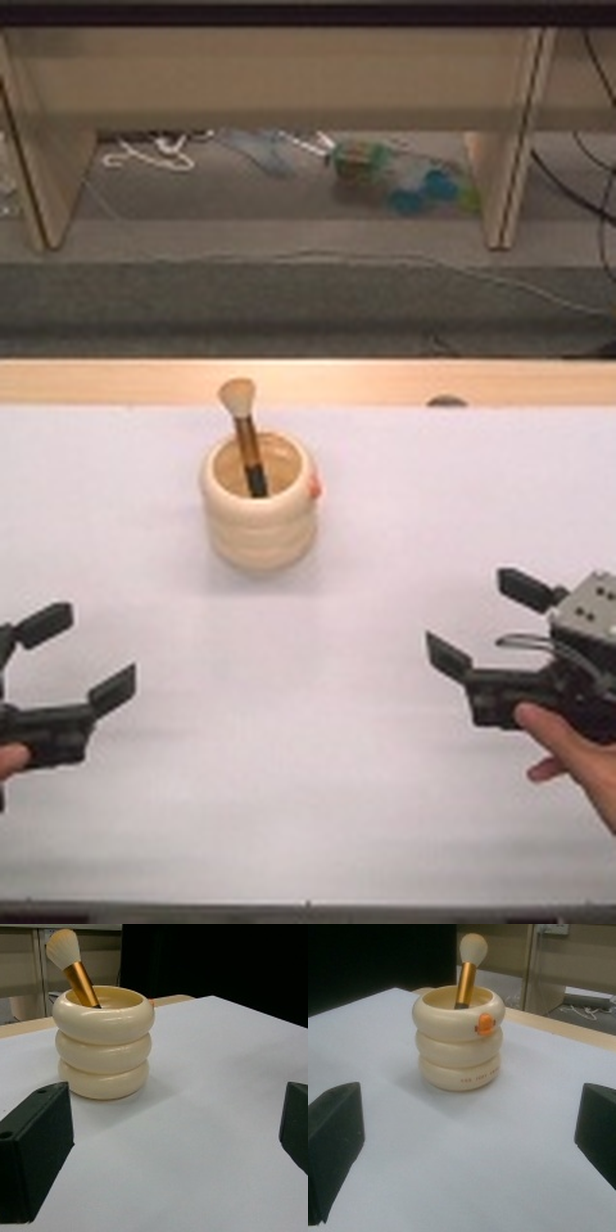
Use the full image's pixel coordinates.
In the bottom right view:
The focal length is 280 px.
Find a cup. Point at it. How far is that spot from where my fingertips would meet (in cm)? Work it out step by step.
Where the fingertips would meet: at (465, 1093), depth ≈ 11.2 cm
Cup: at (458, 1040), depth ≈ 28.8 cm
Forward = object depth - fingertip depth = 28.8 - 11.2 = 17.6 cm
Right of the fingertips ≈ 0.7 cm
Down from the fingertips ≈ -4.5 cm
Distance = sqrt(forward^2 + right^2 + down^2) = sqrt(17.6^2 + 0.7^2 + (-4.5)^2) = 18.2 cm
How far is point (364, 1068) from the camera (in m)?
0.384
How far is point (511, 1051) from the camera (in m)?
0.399
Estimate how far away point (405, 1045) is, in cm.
43.2
